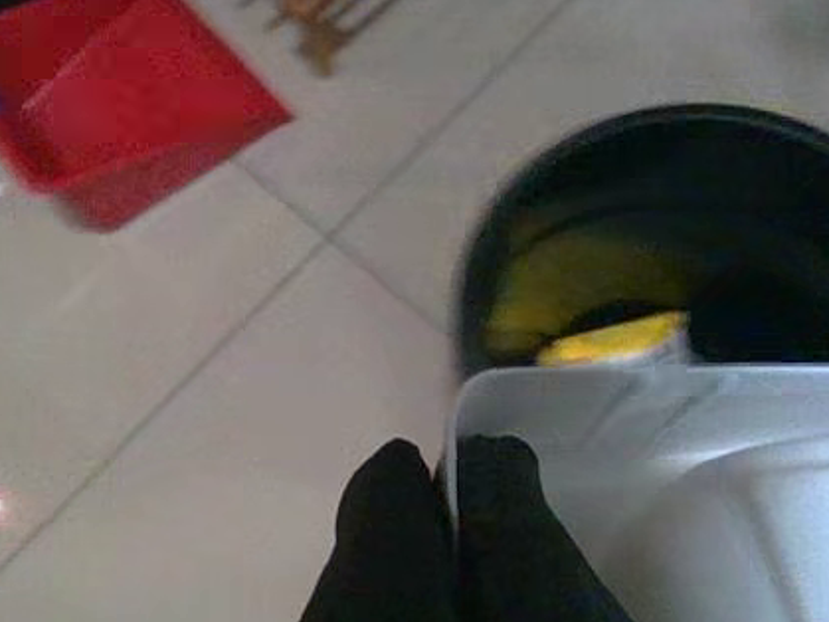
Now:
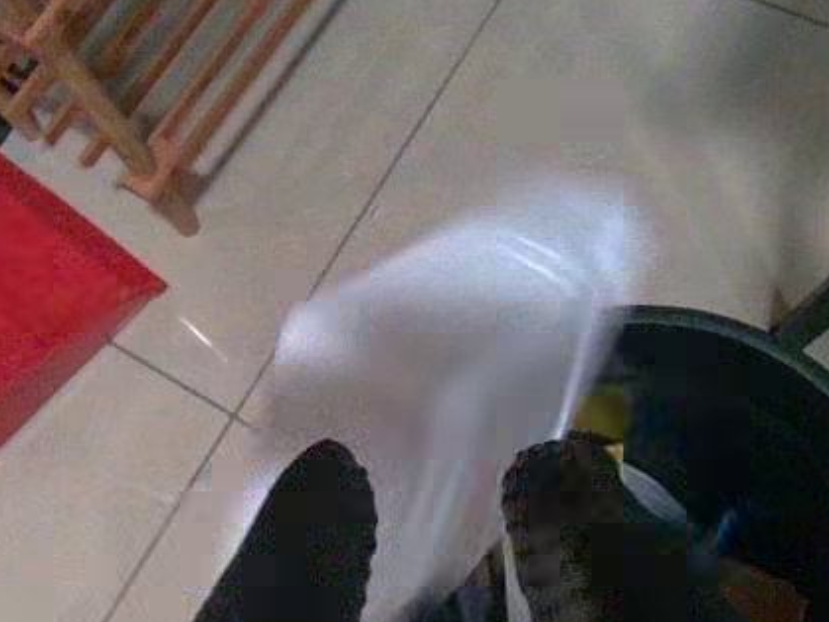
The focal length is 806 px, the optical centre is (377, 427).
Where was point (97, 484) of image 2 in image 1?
[195, 273]
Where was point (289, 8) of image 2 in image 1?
out of view
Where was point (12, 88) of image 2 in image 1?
out of view
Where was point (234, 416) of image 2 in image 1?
[327, 238]
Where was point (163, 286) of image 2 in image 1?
[291, 117]
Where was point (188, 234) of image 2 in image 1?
[324, 77]
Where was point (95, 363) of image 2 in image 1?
[217, 173]
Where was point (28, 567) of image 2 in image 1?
[119, 332]
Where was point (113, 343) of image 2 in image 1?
[236, 159]
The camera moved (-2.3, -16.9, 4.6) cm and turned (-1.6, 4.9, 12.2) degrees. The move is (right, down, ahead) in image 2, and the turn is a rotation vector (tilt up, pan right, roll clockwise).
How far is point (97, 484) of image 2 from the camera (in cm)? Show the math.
Same point in image 1: (195, 273)
Lens distortion: small
Corrected for the turn = (195, 273) rotated by (1.6, -4.9, -12.2) degrees = (88, 296)
Shift in y = 296 − 484 = -188 px
Pixels from centre = 296 − 427 = -131 px
Depth = (focal length × move down − pixels from centre × move ahead) / shift = (806 × (-16.9) − (-131) × 4.6) / (-188) = (-13621.4 − (-602.6)) / (-188) = -13018.8 / (-188) = 69.2 cm
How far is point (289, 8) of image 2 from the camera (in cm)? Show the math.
Same point in image 1: out of view, so can't triangulate
Depth by eye ≈ 67.1 cm
